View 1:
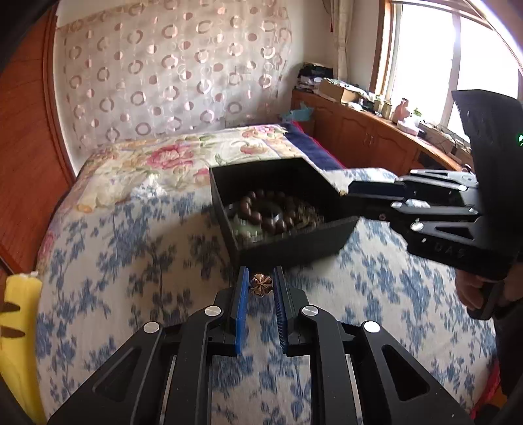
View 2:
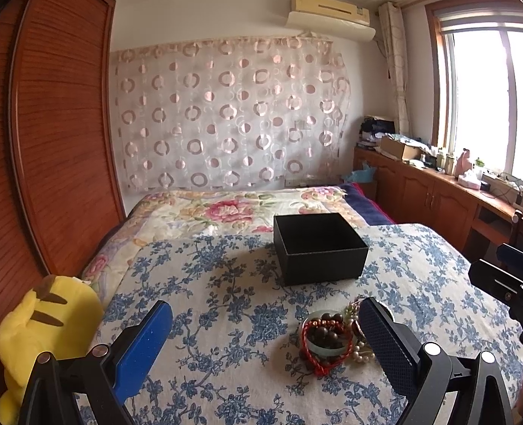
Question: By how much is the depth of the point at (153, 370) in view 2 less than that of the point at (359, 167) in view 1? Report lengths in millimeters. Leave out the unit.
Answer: 1242

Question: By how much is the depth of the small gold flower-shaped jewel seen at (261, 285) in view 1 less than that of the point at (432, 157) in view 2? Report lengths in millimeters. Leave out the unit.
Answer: 1401

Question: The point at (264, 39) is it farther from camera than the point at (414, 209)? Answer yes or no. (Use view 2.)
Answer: yes

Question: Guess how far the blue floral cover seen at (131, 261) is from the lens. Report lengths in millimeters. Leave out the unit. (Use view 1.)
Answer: 190

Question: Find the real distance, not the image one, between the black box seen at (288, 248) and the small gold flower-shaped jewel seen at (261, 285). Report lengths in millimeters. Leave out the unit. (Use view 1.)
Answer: 55

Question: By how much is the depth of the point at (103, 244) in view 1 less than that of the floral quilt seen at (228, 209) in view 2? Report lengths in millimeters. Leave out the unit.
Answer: 1130

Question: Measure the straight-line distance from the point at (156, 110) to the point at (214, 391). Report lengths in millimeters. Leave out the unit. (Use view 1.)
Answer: 2066

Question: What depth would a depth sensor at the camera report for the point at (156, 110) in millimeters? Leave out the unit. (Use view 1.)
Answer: 1497

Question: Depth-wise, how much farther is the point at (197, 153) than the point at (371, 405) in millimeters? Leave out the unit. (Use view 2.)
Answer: 1943

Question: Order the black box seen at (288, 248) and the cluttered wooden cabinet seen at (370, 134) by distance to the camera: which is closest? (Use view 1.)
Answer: black box

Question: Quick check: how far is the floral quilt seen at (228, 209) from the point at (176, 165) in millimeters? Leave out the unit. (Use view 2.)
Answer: 1089

